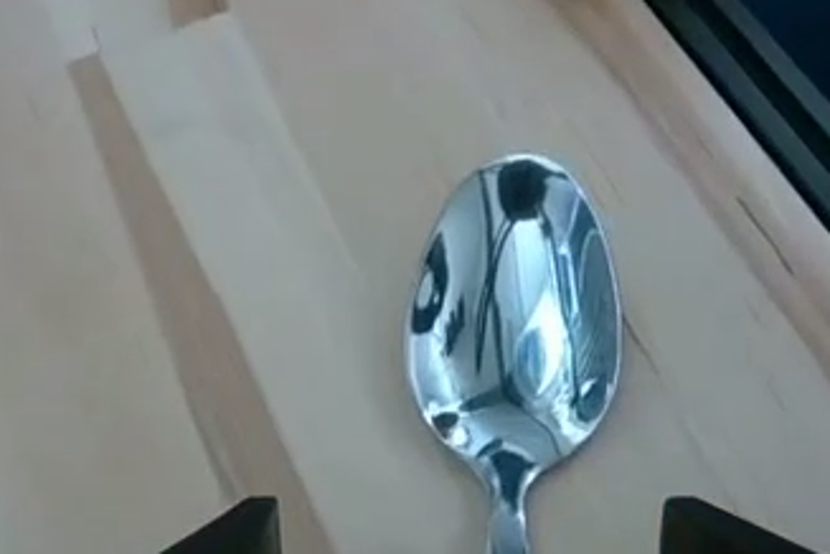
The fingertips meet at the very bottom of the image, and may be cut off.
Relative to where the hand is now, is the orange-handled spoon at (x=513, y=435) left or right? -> right
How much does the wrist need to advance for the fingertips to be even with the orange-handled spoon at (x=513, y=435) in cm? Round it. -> 4 cm
